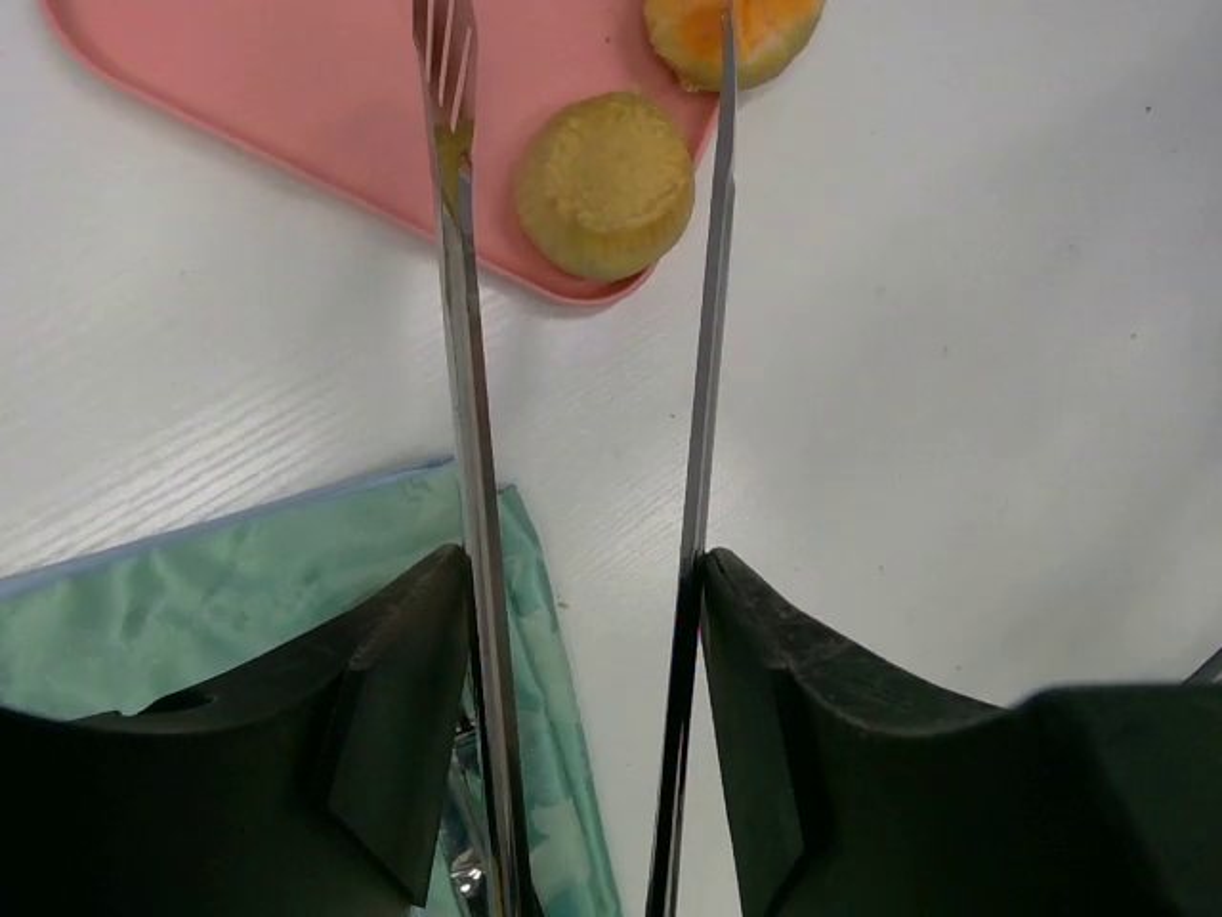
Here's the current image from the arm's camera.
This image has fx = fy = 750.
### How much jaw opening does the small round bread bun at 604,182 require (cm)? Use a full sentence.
Measured across, the small round bread bun at 604,182 comes to 6.5 cm.

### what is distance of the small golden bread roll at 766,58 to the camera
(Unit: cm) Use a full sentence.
The small golden bread roll at 766,58 appears at a camera distance of 26.2 cm.

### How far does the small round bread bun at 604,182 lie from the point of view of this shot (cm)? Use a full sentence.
Seen from the camera, the small round bread bun at 604,182 lies at a depth of 25.3 cm.

